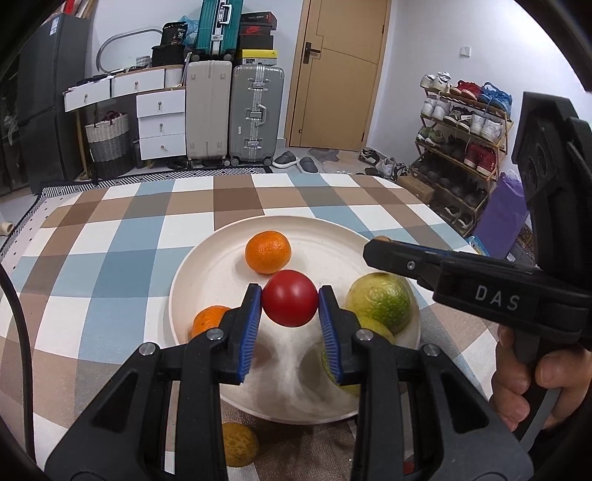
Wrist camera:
Which one is less deep in the scene, the surface at (168, 371) or the surface at (288, 123)?
=> the surface at (168, 371)
Which one is less deep in the scene, the surface at (149, 104) or the surface at (372, 155)?
=> the surface at (149, 104)
Which one is less deep in the scene, the surface at (400, 341) or the surface at (281, 147)?
=> the surface at (400, 341)
depth of the surface at (347, 124)
A rough figure will do.
=> around 242 centimetres
How far is the surface at (168, 371) from the surface at (372, 155)? A rough figure will do.
=> around 277 centimetres
How far is the surface at (400, 341) located from the surface at (347, 124)? A rough figure will do.
=> around 270 centimetres
